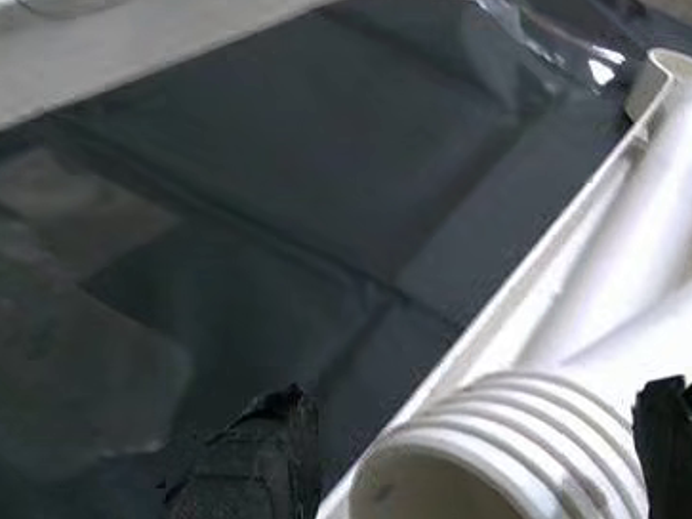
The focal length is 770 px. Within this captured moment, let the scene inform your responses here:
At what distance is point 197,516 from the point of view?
0.071 metres

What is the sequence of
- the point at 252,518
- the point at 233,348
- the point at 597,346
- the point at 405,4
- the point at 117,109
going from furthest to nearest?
the point at 405,4 → the point at 117,109 → the point at 233,348 → the point at 597,346 → the point at 252,518

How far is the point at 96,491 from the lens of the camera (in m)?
0.176

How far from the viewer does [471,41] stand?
472mm

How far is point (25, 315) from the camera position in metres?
0.213

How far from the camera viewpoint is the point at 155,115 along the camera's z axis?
0.313 m

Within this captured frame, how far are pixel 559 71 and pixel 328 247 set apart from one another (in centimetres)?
26.6

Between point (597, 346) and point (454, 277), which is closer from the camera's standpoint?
point (597, 346)

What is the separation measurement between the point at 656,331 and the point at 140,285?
0.146 metres

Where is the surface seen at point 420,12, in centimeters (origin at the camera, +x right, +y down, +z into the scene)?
(4.6, -14.9, 48.6)

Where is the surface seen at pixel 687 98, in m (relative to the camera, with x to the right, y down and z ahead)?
(0.166, -0.078, 0.373)

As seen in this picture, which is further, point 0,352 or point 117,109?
point 117,109

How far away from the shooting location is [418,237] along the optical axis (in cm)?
29.1

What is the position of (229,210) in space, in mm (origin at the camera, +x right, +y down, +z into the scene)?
(-39, -16, 275)

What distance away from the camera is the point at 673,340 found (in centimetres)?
15.5

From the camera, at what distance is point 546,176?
35.9 centimetres

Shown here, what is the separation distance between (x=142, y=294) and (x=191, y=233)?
0.035m

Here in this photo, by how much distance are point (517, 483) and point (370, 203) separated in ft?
0.695

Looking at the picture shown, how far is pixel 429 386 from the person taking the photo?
0.214 metres

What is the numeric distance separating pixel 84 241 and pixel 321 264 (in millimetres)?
73

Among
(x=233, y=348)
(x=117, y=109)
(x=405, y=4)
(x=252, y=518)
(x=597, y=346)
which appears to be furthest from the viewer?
(x=405, y=4)

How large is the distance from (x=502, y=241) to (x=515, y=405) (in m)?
0.202
